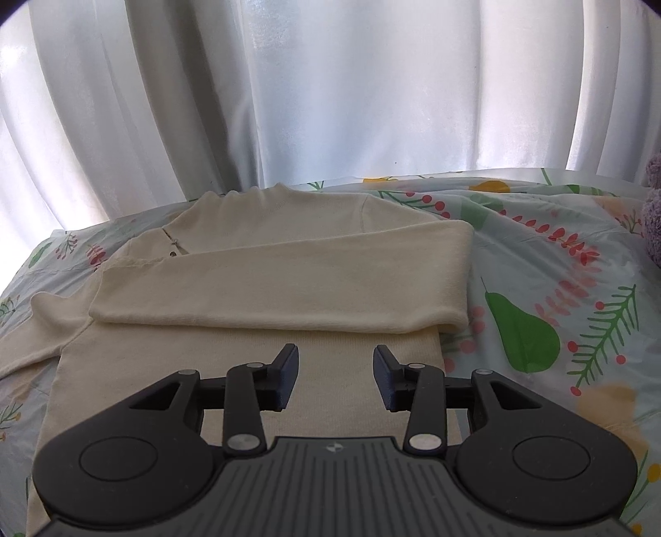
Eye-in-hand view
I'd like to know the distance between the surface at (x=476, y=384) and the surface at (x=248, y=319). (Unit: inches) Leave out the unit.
7.9
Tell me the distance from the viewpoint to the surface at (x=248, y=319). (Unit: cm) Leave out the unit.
24.6
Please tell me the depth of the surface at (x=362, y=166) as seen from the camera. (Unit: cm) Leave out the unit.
45.8
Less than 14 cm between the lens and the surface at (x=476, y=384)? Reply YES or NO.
YES
